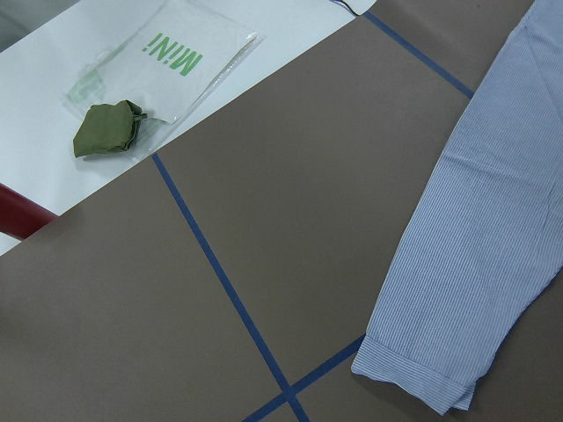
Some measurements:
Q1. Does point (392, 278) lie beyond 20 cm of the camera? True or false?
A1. true

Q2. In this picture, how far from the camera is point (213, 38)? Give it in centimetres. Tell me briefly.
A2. The photo places point (213, 38) at a depth of 85.7 cm.

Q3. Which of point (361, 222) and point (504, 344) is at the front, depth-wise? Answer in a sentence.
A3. Between point (504, 344) and point (361, 222), the nearer to the camera turns out to be point (504, 344).

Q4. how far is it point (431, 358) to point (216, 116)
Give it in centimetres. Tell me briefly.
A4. distance from point (431, 358) to point (216, 116) is roughly 44.5 cm

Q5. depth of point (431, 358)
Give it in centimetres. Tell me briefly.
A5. The camera sees point (431, 358) at a depth of 41.5 cm.

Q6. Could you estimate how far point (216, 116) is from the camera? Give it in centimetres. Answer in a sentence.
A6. Seen from the camera, point (216, 116) lies at a depth of 63.0 cm.

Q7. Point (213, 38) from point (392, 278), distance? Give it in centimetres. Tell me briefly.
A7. The estimated distance from point (392, 278) to point (213, 38) is 64.9 cm.

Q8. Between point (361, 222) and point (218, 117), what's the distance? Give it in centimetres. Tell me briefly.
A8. The distance separating point (361, 222) and point (218, 117) is roughly 28.2 cm.

